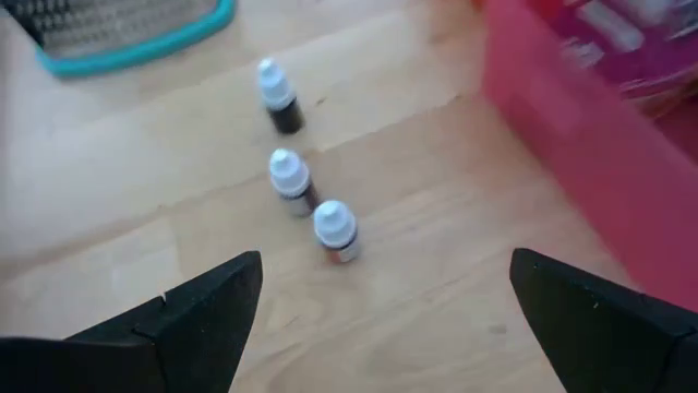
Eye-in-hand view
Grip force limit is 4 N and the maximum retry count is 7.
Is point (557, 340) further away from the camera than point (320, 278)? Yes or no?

No

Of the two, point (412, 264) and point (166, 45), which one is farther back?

Point (166, 45)

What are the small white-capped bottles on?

The small white-capped bottles are on the wooden surface.

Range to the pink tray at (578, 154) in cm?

16.1 centimeters

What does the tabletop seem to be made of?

The tabletop seems to be made of wood.

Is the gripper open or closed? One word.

Open

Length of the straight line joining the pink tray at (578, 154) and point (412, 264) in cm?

9.2 centimeters

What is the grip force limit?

The grip force limit is 4 N.

